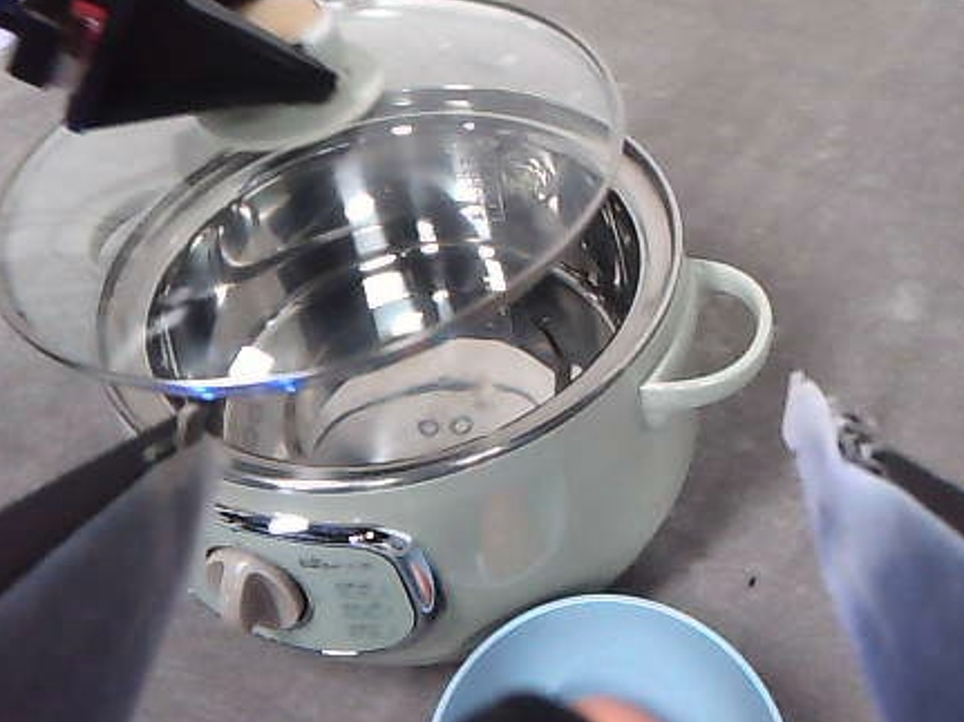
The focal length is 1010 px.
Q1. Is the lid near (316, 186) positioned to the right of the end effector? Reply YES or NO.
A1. NO

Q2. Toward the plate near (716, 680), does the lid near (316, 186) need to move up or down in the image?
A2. Down

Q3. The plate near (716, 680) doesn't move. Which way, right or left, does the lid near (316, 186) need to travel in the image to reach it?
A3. Right

